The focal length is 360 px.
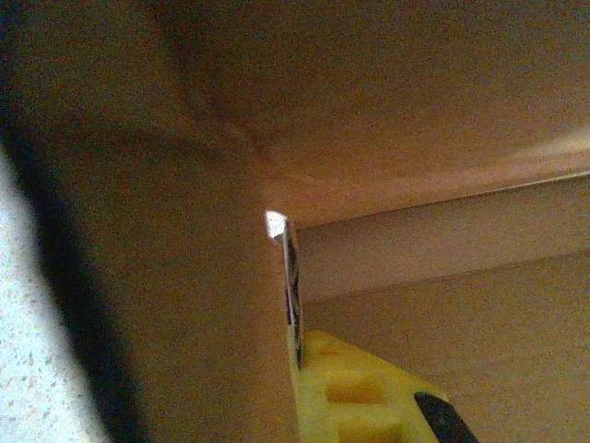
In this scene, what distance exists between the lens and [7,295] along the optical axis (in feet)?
0.800

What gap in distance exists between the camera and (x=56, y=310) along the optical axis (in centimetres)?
23.3

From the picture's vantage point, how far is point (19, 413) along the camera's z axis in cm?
19.1

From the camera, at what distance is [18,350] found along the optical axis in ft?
0.707

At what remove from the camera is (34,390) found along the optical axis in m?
0.198

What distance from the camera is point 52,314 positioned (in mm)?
231

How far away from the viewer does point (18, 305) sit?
0.778 ft

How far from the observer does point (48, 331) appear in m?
0.222

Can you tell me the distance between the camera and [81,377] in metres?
0.201
